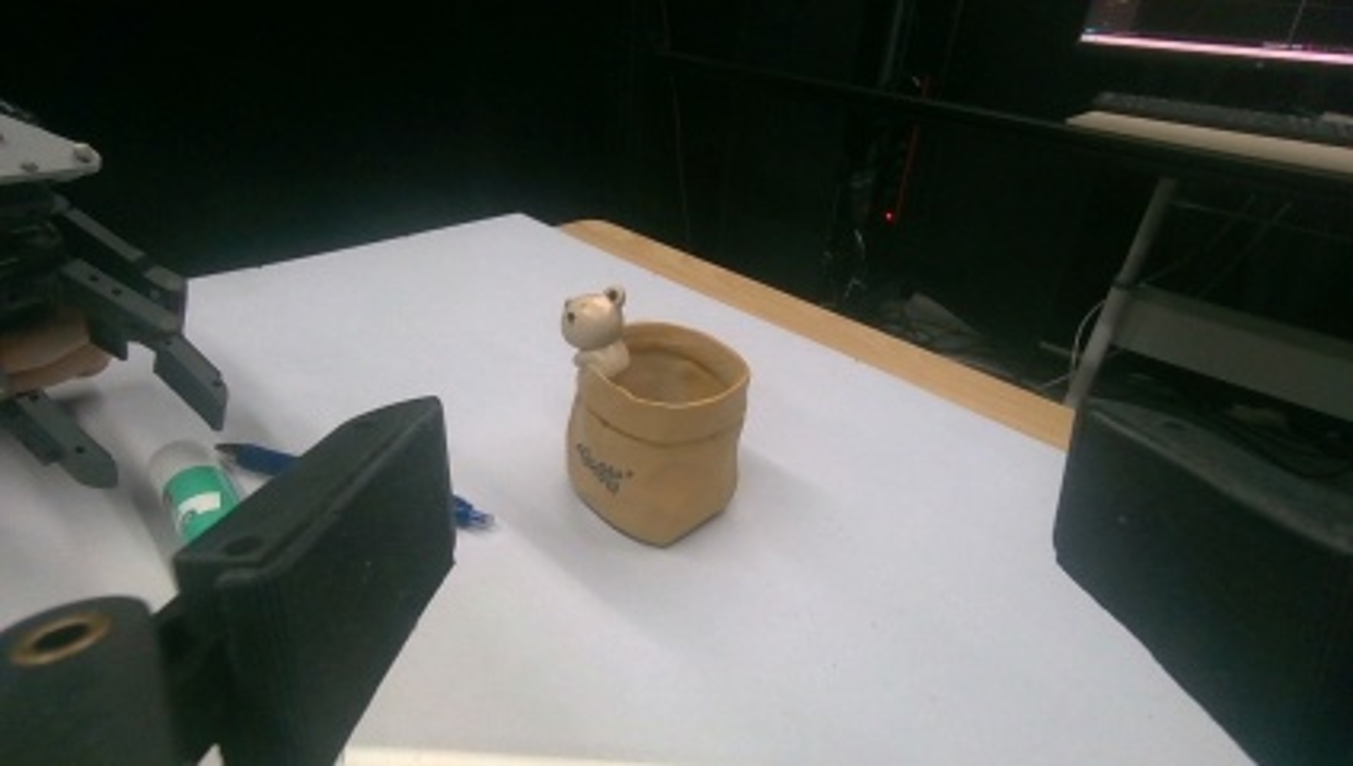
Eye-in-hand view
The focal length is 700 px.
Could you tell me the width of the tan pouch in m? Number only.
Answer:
0.079
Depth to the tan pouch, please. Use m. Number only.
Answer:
0.282
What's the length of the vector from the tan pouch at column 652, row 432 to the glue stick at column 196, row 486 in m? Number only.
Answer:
0.193
